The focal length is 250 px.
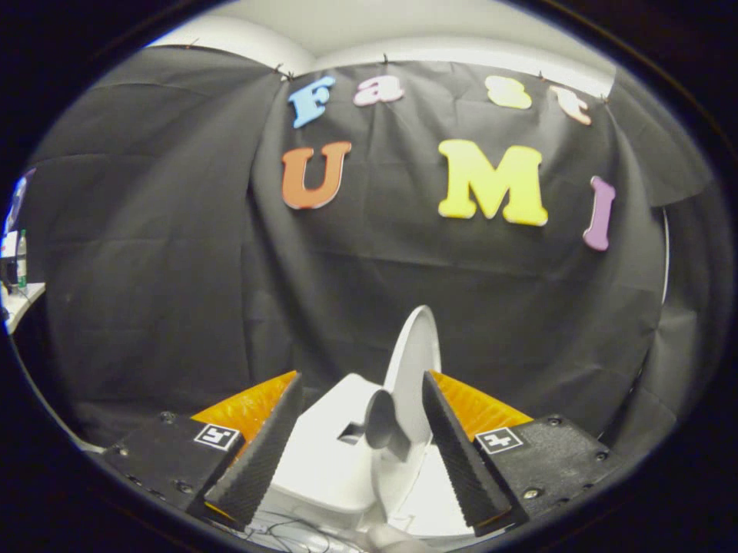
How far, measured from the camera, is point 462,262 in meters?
0.843

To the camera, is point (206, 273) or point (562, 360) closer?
point (562, 360)

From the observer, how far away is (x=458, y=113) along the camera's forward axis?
73.6 cm

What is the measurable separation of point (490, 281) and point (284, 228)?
34.49 inches

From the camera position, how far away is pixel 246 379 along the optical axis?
122.9 cm

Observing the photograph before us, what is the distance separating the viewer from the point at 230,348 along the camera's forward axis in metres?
1.149

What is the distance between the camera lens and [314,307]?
105.4cm

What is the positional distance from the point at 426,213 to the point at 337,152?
47.8cm

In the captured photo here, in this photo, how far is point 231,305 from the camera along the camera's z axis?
3.654ft

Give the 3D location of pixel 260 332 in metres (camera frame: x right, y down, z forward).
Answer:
(-0.569, 0.332, 1.178)

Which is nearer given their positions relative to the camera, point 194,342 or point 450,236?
point 450,236

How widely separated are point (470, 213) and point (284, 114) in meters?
1.052

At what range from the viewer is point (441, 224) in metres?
0.846

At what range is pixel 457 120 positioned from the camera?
74.7 centimetres

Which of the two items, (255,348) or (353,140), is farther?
(255,348)

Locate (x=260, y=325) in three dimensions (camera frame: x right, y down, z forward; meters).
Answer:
(-0.560, 0.286, 1.167)

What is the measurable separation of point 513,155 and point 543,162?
131 millimetres

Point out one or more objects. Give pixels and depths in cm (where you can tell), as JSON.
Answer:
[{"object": "bottle", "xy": [21, 261]}, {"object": "small white toilet", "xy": [333, 461]}, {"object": "pale desk", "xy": [21, 301]}, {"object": "black cloth wall", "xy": [179, 307], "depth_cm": 94.4}, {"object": "round grey knob", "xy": [379, 418]}]
